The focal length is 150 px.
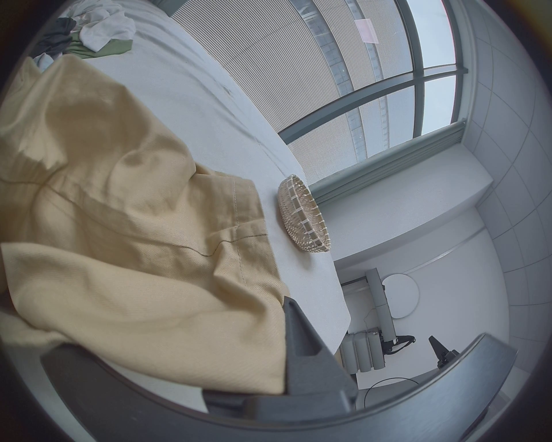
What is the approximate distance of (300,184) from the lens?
0.55 m

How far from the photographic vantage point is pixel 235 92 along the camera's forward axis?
0.61 meters

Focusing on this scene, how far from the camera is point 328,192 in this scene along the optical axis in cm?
177.7

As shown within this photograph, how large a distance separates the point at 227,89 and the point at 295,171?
65.7 centimetres

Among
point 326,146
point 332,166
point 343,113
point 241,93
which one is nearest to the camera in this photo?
point 241,93

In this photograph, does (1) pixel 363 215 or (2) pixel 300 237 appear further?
(1) pixel 363 215

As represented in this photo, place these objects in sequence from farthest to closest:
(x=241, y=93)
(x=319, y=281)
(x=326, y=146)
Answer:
(x=326, y=146), (x=241, y=93), (x=319, y=281)

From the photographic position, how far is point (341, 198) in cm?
188.2

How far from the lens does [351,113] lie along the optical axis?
1085 millimetres

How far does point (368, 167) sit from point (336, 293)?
1.51m

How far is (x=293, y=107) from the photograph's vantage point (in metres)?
1.10

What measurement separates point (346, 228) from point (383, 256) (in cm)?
93.2

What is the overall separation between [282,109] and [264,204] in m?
1.19

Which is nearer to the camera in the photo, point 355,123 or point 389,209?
point 355,123

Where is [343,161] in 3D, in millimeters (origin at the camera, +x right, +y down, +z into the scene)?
(790, -695, 1557)

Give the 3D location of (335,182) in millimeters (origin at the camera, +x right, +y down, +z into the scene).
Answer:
(712, -456, 1655)

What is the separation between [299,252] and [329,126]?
4.284ft

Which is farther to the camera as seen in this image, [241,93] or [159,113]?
[241,93]

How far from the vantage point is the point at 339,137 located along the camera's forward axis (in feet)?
4.28

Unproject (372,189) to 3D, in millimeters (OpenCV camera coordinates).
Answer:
(1283, -422, 1725)

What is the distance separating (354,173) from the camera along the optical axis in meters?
1.57

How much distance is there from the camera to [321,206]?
1939 mm

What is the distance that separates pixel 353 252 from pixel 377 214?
551 mm
